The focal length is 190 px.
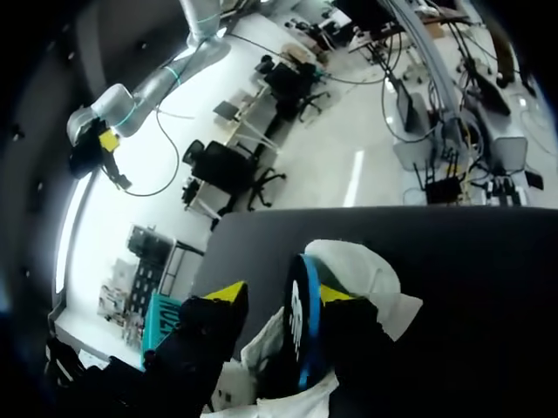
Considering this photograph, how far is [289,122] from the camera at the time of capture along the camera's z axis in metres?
3.010

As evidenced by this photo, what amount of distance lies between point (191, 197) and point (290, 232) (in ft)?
7.642

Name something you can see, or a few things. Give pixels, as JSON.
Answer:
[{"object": "insole", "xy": [301, 323]}]

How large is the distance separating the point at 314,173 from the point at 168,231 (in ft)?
7.368

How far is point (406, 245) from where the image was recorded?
0.162m

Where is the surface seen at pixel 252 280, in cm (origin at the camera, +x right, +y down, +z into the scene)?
(-5.5, 13.5, 35.2)

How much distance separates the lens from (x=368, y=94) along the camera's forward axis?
5.273 feet

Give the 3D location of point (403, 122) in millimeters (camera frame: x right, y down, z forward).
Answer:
(612, -454, 678)

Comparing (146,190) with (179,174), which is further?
(179,174)

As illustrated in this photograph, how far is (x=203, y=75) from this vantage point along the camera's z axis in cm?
256.7

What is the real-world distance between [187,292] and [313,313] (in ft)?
10.671

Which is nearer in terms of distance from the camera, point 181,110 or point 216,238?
point 216,238

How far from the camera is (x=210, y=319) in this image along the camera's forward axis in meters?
0.071

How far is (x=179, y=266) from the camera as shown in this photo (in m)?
2.560

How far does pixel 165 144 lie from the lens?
2351 mm

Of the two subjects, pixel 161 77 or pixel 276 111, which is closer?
pixel 161 77

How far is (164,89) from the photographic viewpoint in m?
0.372

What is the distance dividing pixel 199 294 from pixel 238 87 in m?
3.757
